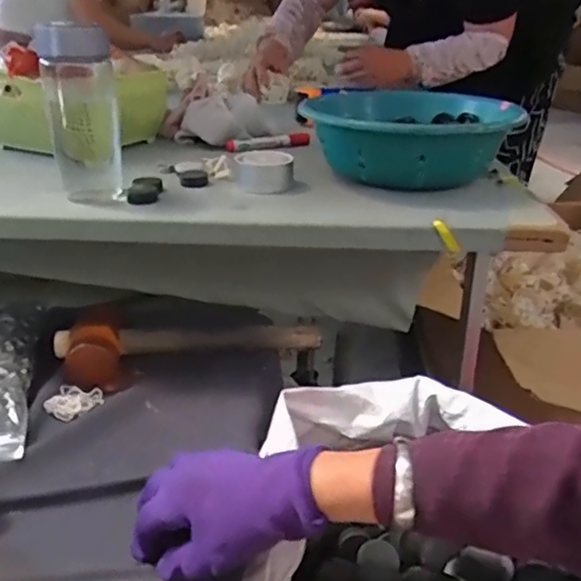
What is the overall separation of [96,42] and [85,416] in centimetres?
37.5

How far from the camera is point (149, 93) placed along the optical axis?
87.3 cm

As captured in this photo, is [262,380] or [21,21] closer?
[262,380]

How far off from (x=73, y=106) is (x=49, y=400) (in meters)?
0.30

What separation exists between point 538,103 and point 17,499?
1.50 m

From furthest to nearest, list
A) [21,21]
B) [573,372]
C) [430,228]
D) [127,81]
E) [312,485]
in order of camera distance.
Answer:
[21,21]
[573,372]
[127,81]
[430,228]
[312,485]

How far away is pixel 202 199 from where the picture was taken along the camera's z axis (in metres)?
0.66

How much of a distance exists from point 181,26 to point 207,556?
259.3 centimetres

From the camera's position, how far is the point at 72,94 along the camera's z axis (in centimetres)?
59.7

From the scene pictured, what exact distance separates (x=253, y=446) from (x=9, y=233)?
1.111 feet

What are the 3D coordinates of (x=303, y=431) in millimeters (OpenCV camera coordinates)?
(12, 137, 570)

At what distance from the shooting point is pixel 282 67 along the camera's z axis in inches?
52.69

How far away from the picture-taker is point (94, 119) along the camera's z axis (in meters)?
0.62

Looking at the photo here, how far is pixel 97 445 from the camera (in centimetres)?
56.3

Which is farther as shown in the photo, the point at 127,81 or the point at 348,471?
the point at 127,81

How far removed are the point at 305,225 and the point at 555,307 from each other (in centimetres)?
93.7

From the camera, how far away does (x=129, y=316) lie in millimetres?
834

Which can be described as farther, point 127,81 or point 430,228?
point 127,81

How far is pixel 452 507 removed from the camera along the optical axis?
0.37 m

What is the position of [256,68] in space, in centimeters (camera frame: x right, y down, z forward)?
(-7.2, -47.8, 126.2)

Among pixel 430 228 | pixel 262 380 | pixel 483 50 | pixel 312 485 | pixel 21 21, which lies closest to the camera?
pixel 312 485

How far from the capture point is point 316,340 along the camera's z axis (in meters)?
0.72

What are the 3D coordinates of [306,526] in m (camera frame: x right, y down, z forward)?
(0.011, 0.155, 0.390)
